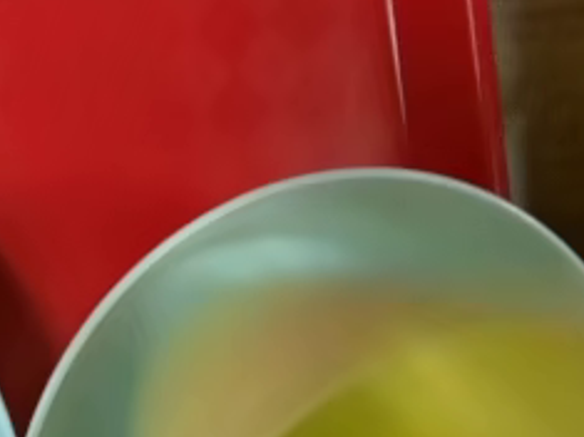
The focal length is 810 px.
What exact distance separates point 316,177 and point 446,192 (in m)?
0.02

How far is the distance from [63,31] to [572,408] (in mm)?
117

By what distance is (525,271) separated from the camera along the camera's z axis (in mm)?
152

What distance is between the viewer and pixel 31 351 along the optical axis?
15.9 cm

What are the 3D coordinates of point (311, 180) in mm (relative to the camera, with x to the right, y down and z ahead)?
(3, -6, 131)

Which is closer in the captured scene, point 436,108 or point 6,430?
point 6,430

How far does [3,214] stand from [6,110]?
2.1cm

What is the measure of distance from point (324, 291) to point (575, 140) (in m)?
0.10

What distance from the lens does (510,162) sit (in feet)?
0.68

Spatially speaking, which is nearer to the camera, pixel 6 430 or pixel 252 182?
pixel 6 430

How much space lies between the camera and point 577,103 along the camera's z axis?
21.4cm

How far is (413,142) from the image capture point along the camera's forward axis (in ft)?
0.63

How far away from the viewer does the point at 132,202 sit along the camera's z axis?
0.17 m

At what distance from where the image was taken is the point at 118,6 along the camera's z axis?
0.17 metres

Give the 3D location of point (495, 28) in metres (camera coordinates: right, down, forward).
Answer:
(0.048, -0.045, 0.206)

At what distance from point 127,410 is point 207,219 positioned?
0.04 meters

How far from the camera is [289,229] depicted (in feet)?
0.46

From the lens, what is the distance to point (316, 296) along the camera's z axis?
150 millimetres

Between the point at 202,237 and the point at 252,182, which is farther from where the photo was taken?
the point at 252,182

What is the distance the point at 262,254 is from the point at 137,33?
0.190ft

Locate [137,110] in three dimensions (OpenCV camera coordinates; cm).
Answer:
(-3.3, -2.3, 16.9)
